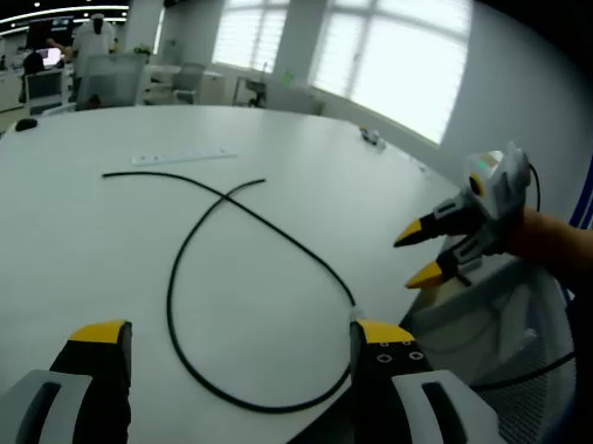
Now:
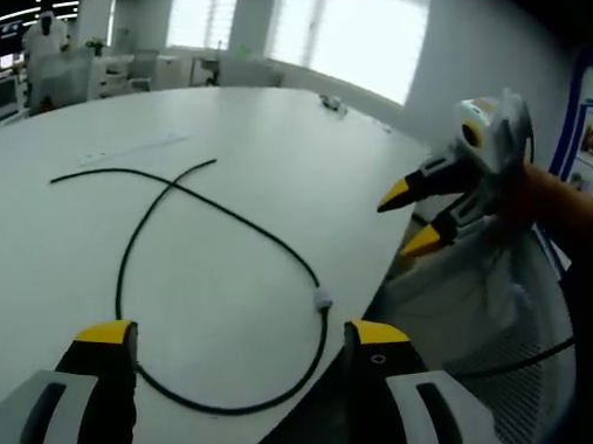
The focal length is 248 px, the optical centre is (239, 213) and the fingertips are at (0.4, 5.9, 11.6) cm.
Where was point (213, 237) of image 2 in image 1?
[262, 251]
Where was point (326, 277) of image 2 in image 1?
[361, 298]
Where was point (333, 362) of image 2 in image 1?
[353, 370]
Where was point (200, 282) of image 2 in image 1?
[248, 289]
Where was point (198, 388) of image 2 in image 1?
[234, 382]
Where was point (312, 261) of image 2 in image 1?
[350, 282]
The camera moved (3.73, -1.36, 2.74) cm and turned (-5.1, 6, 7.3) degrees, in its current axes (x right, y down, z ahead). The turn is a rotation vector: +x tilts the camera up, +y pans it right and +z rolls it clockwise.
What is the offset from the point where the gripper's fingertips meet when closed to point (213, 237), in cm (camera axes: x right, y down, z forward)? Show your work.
Same point in image 1: (262, 251)
Lens distortion: small
With the camera's turn undone = (262, 251) rotated by (5.1, -6, -7.3) degrees = (239, 227)
Shift in x = 239 - 213 = 26 px
Pixels from centre = 239 - 239 = 0 px
Depth = (focal length * move right - pixels from centre * move ahead) / shift = (248 * 3.73 - 0 * 2.74) / 26 = (925.04 - 0) / 26 = 925.04 / 26 = 35.6 cm
Right of the camera = (x - centre x) * depth / focal length = (213 - 239) * 35.6 / 248 = -3.7 cm
Down from the camera = (y - centre y) * depth / focal length = (237 - 213) * 35.6 / 248 = 3.4 cm
From the fingertips = (right, down, depth) - fingertips = (-3.7, 3.4, 35.6) - (0.4, 5.9, 11.6) = (-4.1, -2.5, 24.0) cm
Between the fingers? no
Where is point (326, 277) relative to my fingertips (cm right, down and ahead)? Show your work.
Same point in image 1: (361, 298)
Lens distortion: too large to triangulate
Depth by eye ~ 33.5 cm
Right of the camera ~ 12.7 cm
Down from the camera ~ 9.3 cm
From the fingertips = (right, down, depth) - fingertips = (12.7, 9.3, 33.5) - (0.4, 5.9, 11.6) = (12.3, 3.4, 21.9) cm
Between the fingers? no
